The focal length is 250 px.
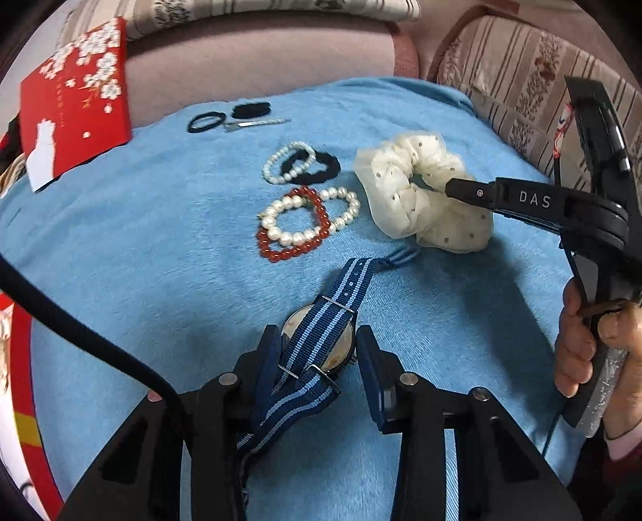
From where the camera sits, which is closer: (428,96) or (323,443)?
(323,443)

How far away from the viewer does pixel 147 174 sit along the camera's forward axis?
0.20m

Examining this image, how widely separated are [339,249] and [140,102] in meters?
0.46

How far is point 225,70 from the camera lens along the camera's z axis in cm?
31.2

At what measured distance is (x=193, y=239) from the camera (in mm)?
162

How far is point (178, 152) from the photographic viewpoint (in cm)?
22.3

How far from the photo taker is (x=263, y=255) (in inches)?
6.44

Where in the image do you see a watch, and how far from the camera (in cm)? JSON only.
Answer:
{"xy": [321, 341], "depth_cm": 12.1}

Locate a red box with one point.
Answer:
[76, 104]

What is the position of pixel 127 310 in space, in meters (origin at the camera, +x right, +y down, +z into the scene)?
(-0.131, 0.029, 0.129)

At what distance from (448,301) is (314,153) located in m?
0.18

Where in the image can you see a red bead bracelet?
[289, 249]

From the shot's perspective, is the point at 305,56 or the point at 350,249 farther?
the point at 305,56

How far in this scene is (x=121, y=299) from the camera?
0.432 ft

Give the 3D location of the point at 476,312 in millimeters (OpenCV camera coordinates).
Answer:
(116, 32, 153)

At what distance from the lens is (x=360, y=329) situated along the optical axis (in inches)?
4.48

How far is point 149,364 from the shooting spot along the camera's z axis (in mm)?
115

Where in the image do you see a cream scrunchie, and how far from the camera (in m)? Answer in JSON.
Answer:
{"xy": [405, 200], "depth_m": 0.168}

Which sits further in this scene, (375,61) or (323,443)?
(375,61)

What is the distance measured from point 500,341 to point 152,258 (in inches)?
10.35

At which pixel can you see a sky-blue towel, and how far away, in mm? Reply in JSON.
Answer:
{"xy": [141, 241], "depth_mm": 157}
